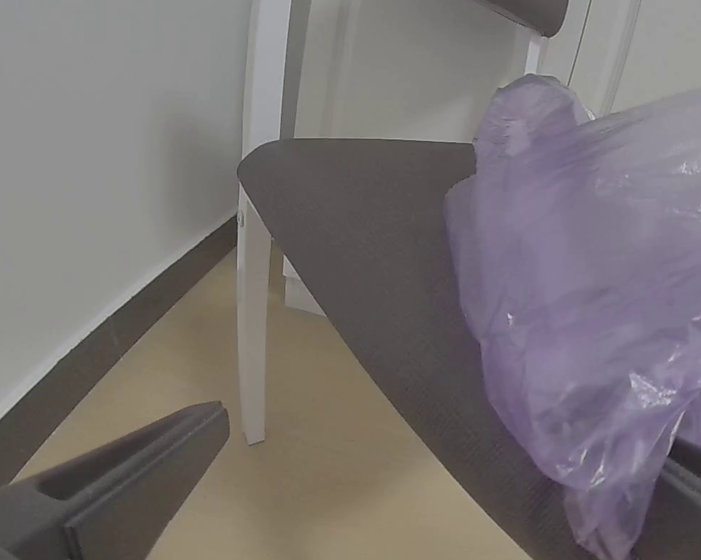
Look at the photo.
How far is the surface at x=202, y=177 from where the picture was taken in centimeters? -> 73.5
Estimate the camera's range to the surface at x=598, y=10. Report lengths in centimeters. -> 36.0
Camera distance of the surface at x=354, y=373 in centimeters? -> 66.9
